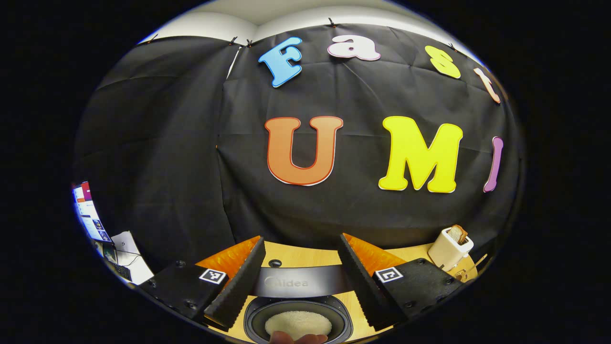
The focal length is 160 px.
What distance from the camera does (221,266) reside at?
0.074 m

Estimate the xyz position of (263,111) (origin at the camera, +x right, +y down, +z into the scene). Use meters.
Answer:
(-0.177, -0.305, 0.580)

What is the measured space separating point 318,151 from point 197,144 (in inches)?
21.31

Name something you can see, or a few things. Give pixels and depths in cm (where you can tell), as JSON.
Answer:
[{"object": "white toaster", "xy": [448, 249]}, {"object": "lit screen", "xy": [89, 212]}, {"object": "wooden table", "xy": [305, 257], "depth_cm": 55.2}, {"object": "rice cooker", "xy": [298, 313]}]

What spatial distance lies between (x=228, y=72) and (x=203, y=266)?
921 mm

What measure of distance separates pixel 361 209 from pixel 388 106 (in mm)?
418

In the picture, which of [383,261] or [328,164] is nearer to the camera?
[383,261]

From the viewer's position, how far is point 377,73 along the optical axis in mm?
378

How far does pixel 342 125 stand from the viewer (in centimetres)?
48.4

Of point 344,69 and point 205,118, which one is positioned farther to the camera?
point 205,118

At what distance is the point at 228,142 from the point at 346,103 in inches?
20.61

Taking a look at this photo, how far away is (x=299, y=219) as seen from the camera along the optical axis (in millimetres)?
579

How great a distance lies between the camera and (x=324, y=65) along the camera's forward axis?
0.448 metres

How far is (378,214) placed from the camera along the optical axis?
0.486 metres

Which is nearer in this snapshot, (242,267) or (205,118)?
(242,267)

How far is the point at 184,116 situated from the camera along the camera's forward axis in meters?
0.470

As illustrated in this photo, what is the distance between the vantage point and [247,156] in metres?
0.600

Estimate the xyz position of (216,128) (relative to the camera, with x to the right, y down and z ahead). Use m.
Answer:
(-0.423, -0.249, 0.611)
